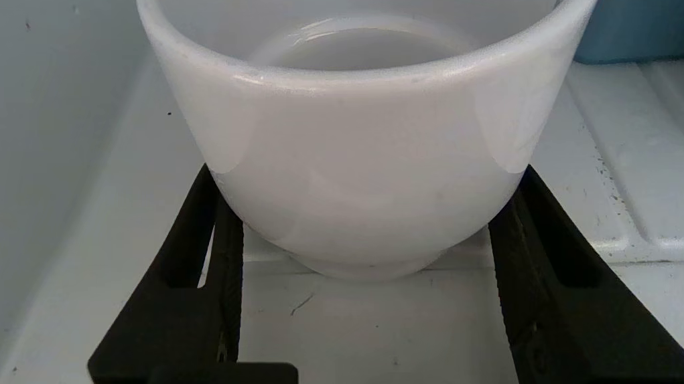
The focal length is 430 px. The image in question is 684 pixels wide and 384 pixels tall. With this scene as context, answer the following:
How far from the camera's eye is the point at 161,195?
14.3cm

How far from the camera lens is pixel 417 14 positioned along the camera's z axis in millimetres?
122

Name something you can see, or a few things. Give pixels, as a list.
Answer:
- white ceramic cup [366, 138]

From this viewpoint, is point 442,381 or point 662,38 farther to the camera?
point 662,38

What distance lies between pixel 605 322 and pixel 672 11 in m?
0.131

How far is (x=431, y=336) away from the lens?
0.354ft

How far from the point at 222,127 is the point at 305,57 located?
0.062 m

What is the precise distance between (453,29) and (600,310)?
3.16 inches

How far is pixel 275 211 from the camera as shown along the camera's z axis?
0.262 feet

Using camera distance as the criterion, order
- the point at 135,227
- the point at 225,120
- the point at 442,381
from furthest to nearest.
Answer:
1. the point at 135,227
2. the point at 442,381
3. the point at 225,120

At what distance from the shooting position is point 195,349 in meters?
0.067

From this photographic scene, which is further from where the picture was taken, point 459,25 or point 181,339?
point 459,25

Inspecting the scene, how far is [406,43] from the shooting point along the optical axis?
123mm

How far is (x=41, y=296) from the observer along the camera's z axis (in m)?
0.129

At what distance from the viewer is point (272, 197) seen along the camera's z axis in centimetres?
7.7

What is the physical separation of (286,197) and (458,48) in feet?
0.242

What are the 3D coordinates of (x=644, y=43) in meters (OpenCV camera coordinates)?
(0.108, -0.053, 0.156)

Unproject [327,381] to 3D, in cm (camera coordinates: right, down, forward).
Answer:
(-0.4, 4.6, 10.5)
